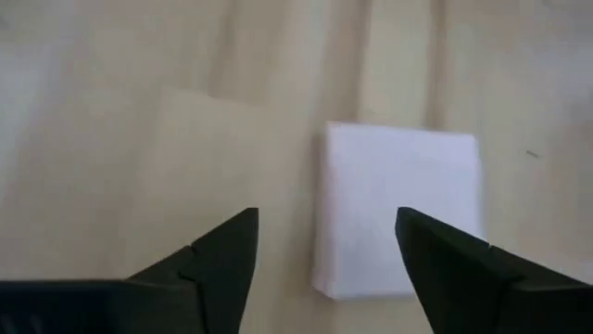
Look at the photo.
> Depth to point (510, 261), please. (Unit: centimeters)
It's 6.6 cm away.
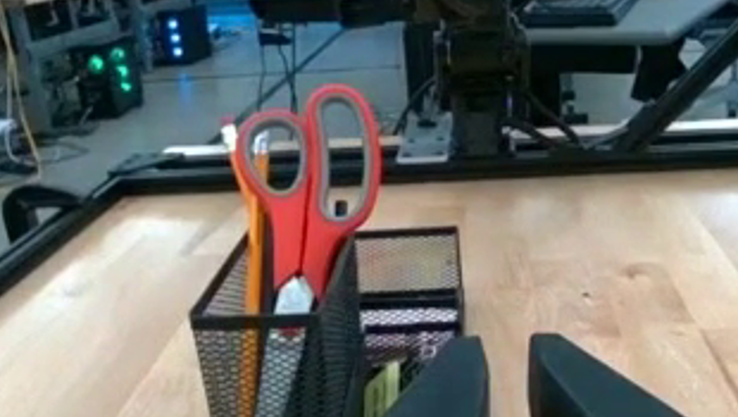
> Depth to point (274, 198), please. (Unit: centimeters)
It's 35.8 cm away.
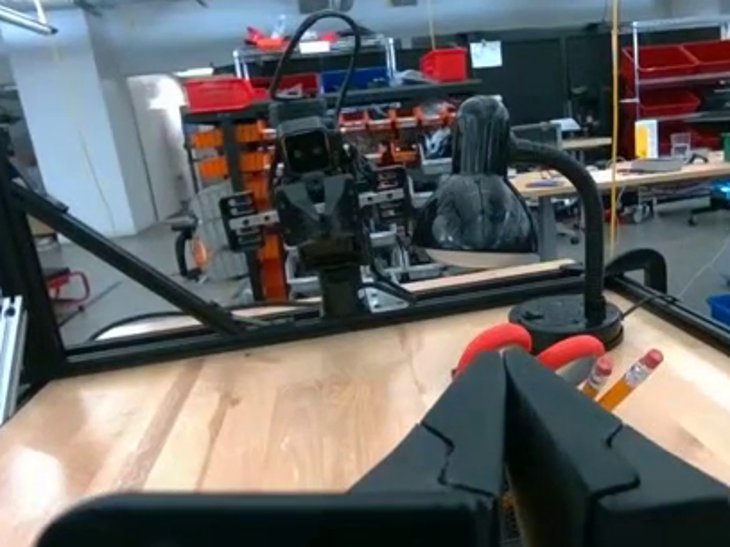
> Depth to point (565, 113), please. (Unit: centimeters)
It's 434.8 cm away.
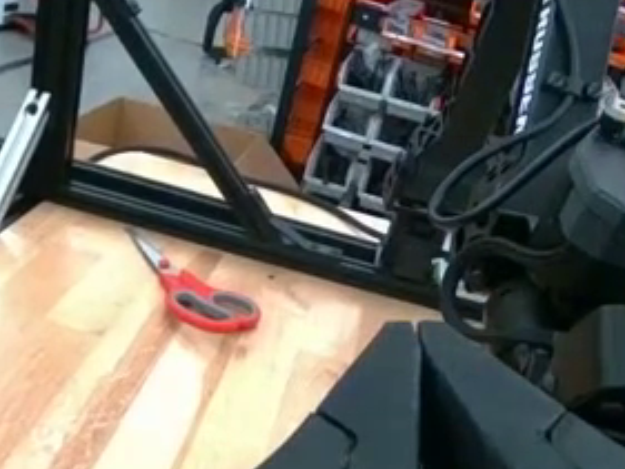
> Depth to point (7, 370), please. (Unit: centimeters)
It's 48.5 cm away.
